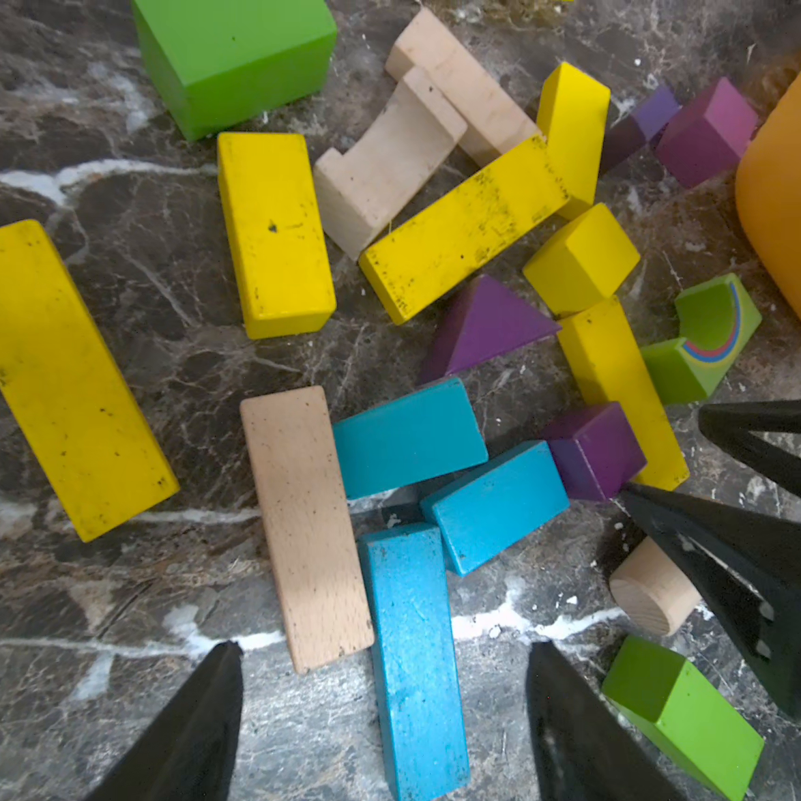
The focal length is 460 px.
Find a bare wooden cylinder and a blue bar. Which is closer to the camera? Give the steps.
Bare wooden cylinder: pixel (654, 592), depth: about 19.2 cm
Blue bar: pixel (421, 723), depth: about 16.6 cm
Compare the depths: 16.6 < 19.2
Closer: blue bar
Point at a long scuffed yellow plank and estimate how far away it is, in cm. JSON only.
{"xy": [3, 274], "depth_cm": 13.5}
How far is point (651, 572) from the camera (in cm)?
19.8
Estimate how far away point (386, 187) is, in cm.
18.3
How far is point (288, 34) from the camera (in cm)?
15.6
